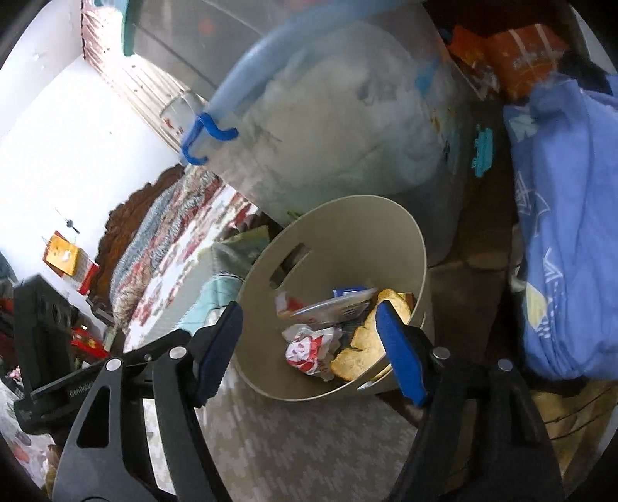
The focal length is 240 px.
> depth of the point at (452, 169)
30.9cm or so.
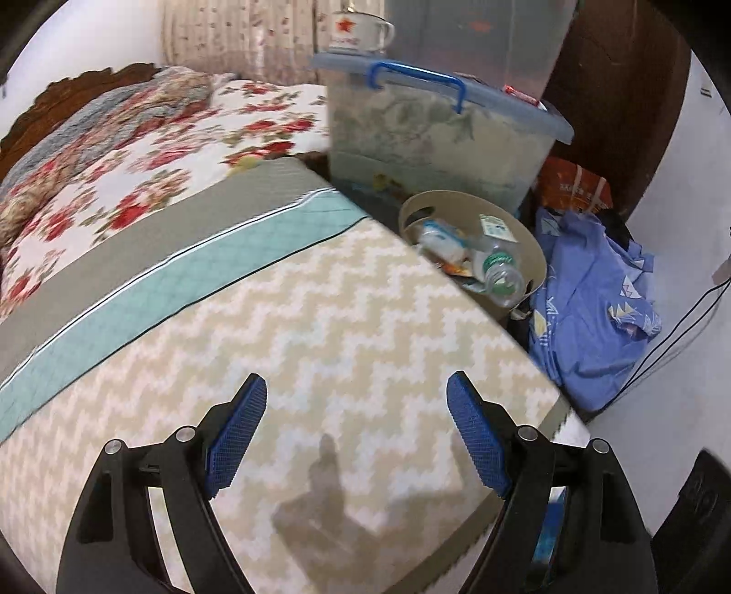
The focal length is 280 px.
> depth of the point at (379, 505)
14.8cm or so.
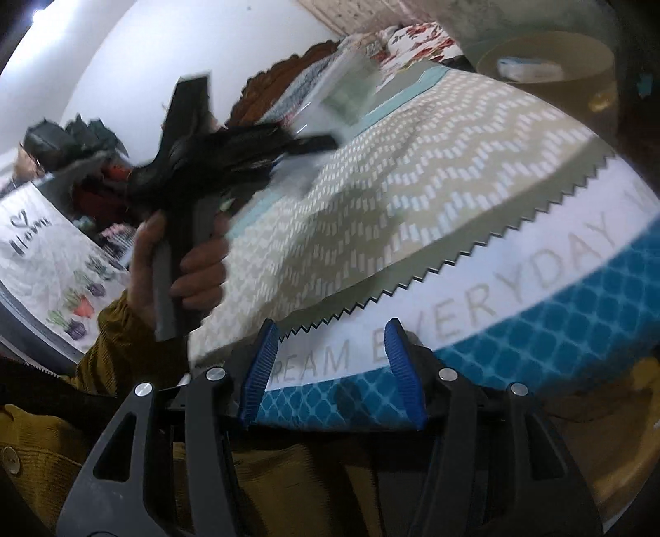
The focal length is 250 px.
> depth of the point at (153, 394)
6.0cm or so.
